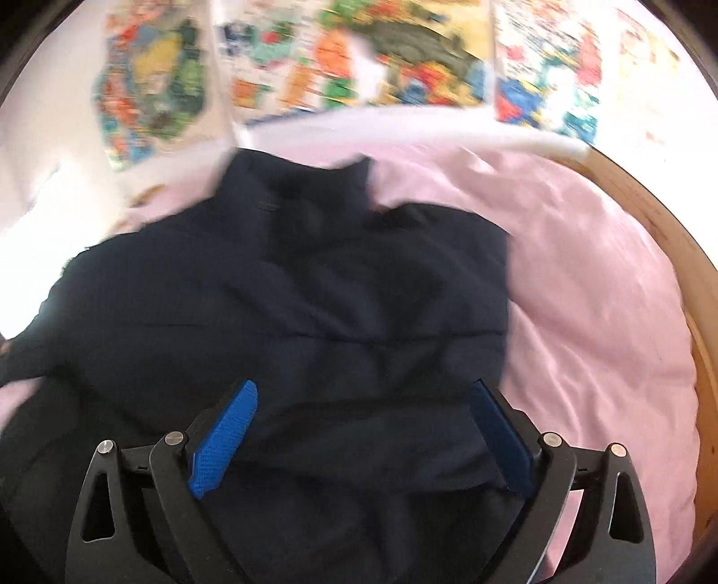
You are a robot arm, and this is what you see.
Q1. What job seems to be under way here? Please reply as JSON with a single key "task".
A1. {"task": "handling or folding a dark garment laid on a bed"}

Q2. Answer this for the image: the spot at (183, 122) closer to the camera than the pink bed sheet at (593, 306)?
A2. No.

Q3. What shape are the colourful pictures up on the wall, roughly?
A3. Roughly rectangular

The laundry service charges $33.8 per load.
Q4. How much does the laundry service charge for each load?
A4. $33.8

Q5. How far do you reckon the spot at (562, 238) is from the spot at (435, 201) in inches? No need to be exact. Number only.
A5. 7

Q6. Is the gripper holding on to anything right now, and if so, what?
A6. Nothing, its jaws are open

